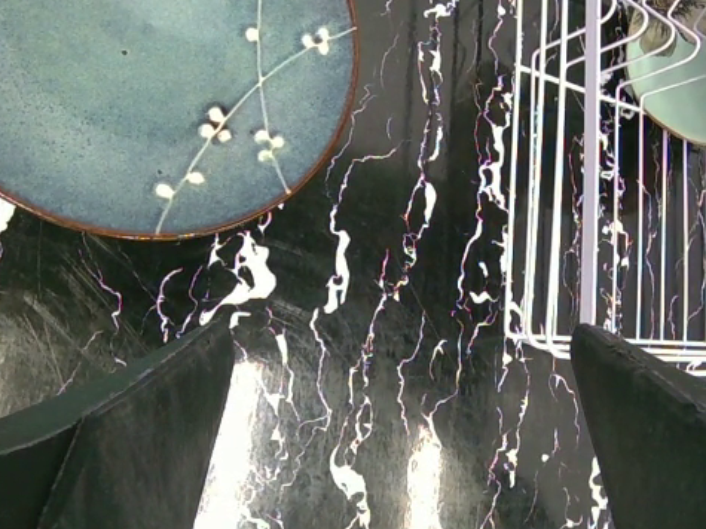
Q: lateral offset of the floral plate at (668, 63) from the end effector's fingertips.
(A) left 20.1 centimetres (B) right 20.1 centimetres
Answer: (B) right 20.1 centimetres
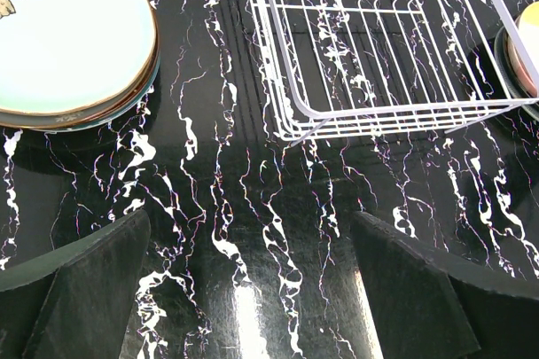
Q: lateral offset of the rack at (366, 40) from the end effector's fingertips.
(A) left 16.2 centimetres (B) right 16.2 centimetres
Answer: (B) right 16.2 centimetres
